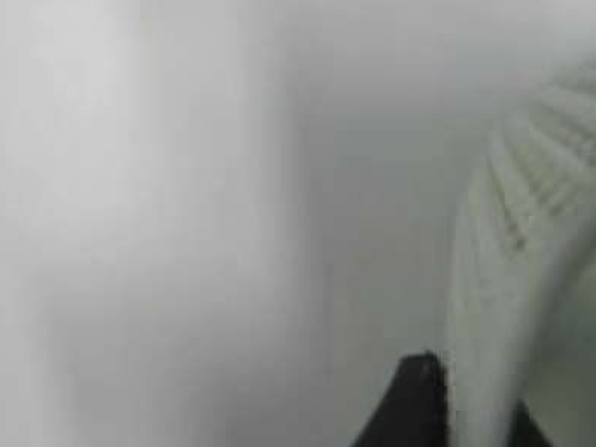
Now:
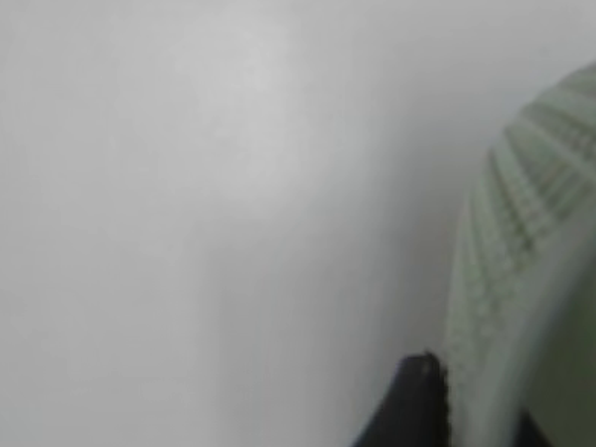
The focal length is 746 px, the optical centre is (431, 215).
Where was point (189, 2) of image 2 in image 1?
out of view
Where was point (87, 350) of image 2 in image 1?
out of view
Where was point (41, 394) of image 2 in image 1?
out of view
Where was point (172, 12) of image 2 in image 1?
out of view
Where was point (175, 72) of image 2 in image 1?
out of view
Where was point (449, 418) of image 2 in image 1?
on the gripper
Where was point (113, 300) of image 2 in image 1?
out of view
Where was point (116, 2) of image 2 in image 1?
out of view
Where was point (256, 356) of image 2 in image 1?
out of view
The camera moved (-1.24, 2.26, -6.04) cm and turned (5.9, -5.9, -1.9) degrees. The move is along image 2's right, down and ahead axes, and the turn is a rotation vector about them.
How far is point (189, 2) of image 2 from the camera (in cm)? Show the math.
Same point in image 1: out of view, so can't triangulate
Depth ≈ 19.9 cm
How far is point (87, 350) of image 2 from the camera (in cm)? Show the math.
Same point in image 1: out of view, so can't triangulate
Depth ≈ 21.5 cm
